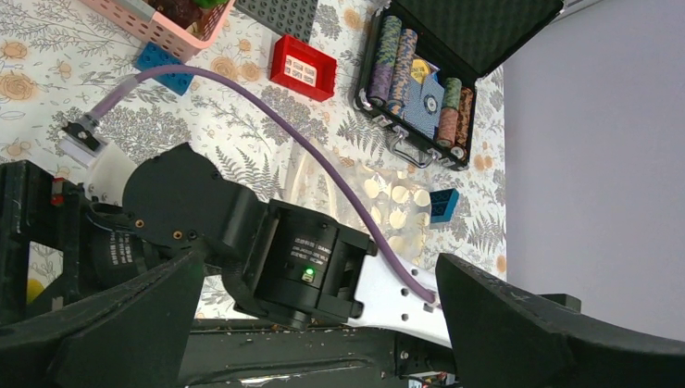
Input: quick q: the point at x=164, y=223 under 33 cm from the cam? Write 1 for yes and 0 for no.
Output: 1
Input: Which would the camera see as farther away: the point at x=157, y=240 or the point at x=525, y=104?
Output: point at x=525, y=104
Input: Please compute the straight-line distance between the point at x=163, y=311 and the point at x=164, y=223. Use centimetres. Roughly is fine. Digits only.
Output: 11
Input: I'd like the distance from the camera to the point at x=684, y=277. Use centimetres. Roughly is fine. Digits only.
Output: 73
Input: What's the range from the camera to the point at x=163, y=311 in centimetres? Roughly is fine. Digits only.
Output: 11
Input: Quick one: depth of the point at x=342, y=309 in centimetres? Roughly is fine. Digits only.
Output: 27
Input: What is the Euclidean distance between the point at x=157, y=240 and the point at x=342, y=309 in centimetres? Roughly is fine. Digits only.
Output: 13
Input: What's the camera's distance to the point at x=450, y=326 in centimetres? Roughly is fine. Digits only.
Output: 13
